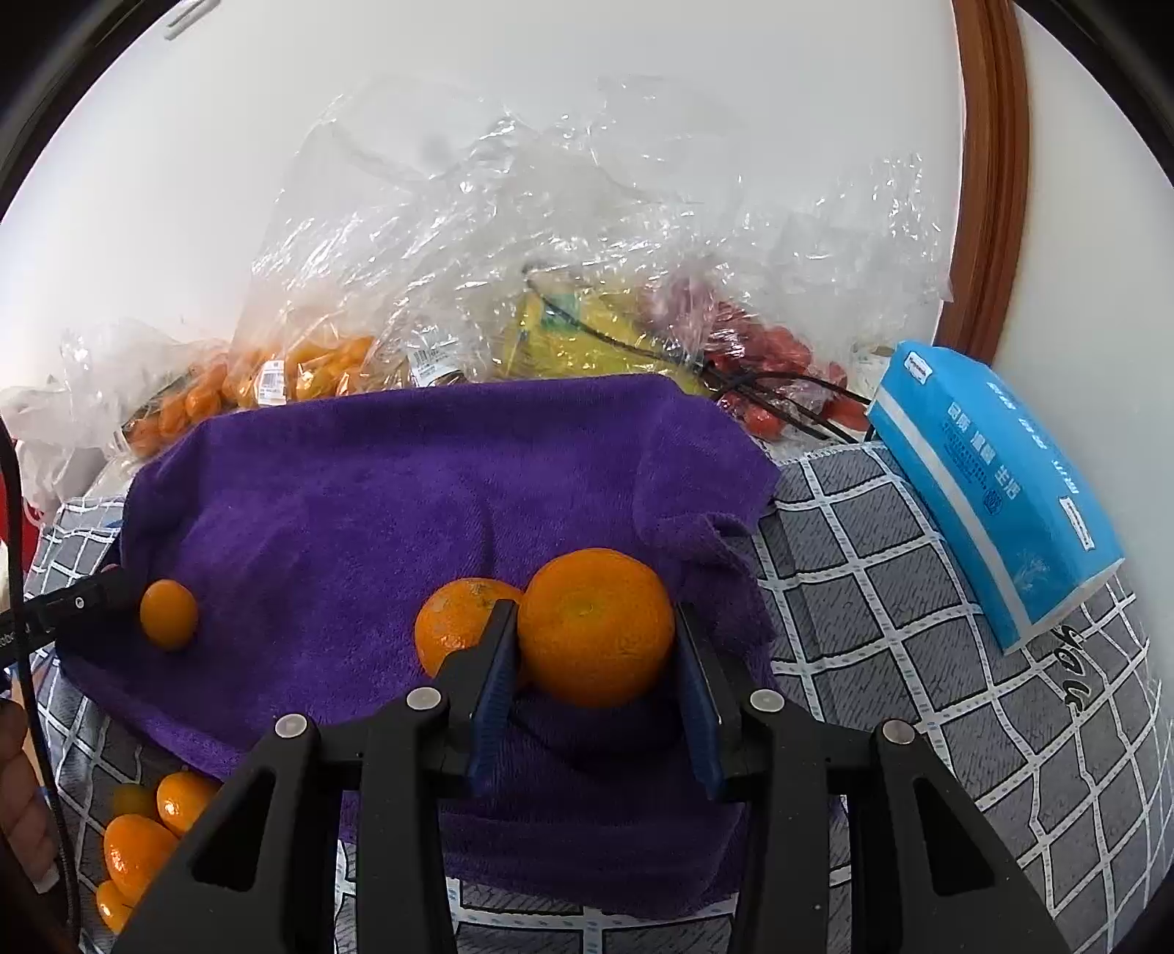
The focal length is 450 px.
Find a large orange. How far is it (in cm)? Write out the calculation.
Location: (596, 614)
Edge pixels: (518, 627), (673, 627)
Size in pixels = 673 - 518 = 155 px
Physical size ~ 3.7 cm
Distance = focal length * physical size / size in pixels = 450 * 3.7 / 155 = 10.7 cm
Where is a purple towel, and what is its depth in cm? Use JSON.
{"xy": [312, 525], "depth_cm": 20.3}
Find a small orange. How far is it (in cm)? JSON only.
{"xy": [454, 617], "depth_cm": 13.1}
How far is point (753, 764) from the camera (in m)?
0.064
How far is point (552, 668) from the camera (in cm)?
9.8
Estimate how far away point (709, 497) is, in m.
0.171
